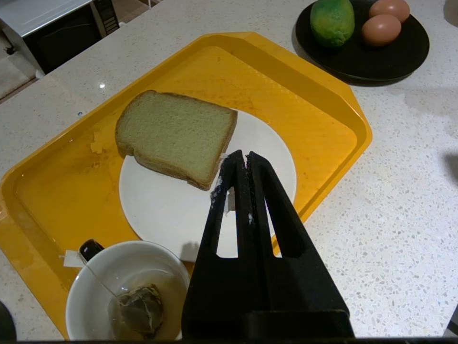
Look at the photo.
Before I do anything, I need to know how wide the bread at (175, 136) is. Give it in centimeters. 13.4 cm
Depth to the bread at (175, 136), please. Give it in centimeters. 37.5 cm
